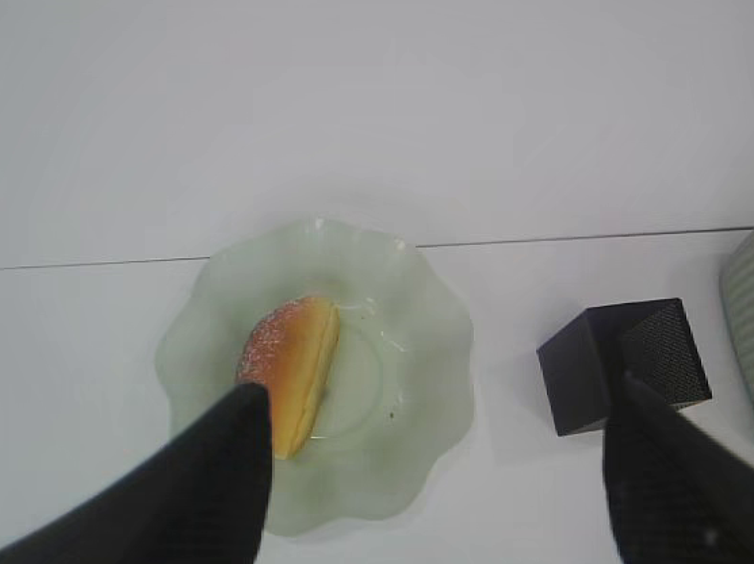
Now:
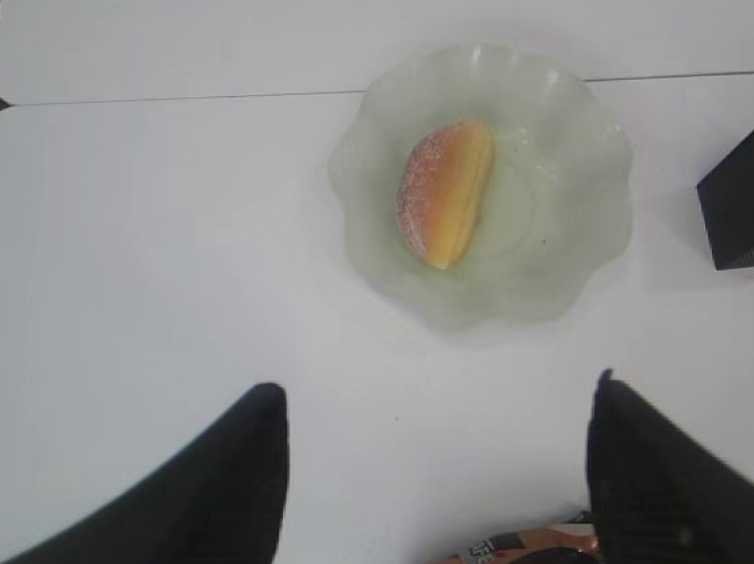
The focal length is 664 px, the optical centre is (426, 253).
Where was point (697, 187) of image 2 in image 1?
[538, 351]
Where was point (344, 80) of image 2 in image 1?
[183, 246]
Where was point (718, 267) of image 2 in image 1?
[559, 433]
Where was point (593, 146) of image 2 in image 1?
[436, 320]
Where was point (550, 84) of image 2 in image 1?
[393, 258]
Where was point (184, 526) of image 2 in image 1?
on the gripper
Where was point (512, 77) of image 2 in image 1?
[356, 250]
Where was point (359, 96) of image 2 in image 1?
[198, 263]
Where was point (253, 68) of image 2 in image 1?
[80, 234]
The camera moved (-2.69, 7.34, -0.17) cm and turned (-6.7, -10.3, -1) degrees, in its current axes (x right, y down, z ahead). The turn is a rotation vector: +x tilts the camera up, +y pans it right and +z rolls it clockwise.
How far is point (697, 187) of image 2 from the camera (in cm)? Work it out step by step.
In image 1: (538, 351)
Lens distortion: small
With the camera's turn undone = (538, 351) rotated by (6.7, 10.3, 1) degrees = (663, 278)
Shift in y = 278 - 187 = 91 px
Pixels from centre = 278 - 253 = 25 px
Depth = (focal length × move down - pixels from centre × move ahead) / shift = (664 × 7.34 - 25 × (-0.17)) / 91 = (4873.76 - (-4.25)) / 91 = 4878.01 / 91 = 53.6 cm
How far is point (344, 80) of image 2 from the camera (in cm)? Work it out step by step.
In image 1: (183, 246)
Lens distortion: small
With the camera's turn undone = (183, 246) rotated by (6.7, 10.3, 1) degrees = (311, 167)
Shift in y = 167 - 80 = 87 px
Pixels from centre = 167 - 253 = -86 px
Depth = (focal length × move down - pixels from centre × move ahead) / shift = (664 × 7.34 - (-86) × (-0.17)) / 87 = (4873.76 - 14.62) / 87 = 4859.14 / 87 = 55.9 cm
